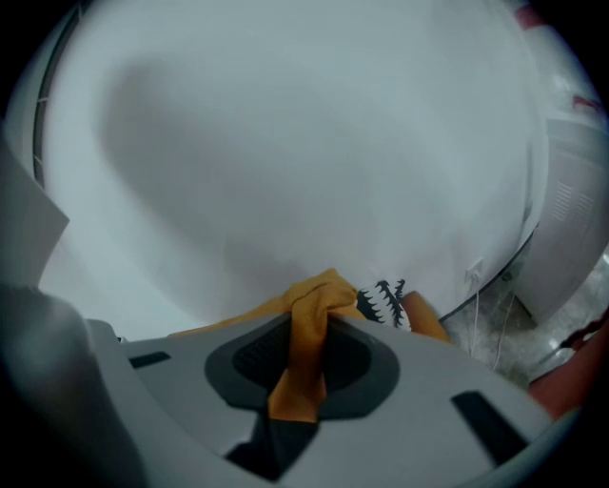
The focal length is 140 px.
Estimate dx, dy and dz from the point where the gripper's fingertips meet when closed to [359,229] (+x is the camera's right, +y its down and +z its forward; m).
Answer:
(0.109, -0.078, 0.155)

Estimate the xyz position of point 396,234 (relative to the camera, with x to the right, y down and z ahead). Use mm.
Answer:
(188, -16, 267)

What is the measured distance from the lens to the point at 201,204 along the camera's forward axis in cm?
23.1

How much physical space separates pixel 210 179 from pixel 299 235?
188 millimetres

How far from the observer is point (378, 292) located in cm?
31.1

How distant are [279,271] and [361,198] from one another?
0.22m

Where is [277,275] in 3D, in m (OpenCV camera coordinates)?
(-0.063, 0.076, 0.318)

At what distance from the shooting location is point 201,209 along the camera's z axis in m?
0.23

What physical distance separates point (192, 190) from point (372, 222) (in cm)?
34.1

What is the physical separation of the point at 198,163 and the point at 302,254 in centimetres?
25.6

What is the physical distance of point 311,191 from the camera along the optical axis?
227 millimetres

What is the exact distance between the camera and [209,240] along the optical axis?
270 mm

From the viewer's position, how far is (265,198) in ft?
0.76

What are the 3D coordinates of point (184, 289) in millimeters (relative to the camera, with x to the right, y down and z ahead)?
(-368, 142, 351)

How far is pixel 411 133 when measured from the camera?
0.17 metres

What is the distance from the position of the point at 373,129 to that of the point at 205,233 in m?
0.36

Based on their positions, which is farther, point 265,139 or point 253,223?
point 253,223

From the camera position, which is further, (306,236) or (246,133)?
(306,236)

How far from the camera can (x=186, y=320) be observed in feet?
1.48

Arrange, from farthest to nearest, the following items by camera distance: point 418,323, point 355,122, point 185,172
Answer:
point 418,323
point 185,172
point 355,122

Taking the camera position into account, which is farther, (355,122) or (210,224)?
(210,224)

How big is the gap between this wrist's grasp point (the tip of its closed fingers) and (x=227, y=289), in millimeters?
315

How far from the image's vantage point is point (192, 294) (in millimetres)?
362

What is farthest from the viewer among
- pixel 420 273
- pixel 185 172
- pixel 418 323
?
pixel 420 273

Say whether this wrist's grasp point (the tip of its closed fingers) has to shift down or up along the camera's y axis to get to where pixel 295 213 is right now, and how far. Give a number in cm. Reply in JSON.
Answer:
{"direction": "up", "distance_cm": 10.2}

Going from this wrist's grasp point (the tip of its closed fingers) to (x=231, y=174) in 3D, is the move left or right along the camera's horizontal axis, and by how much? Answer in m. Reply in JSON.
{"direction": "left", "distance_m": 0.114}

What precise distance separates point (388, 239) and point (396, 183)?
113mm
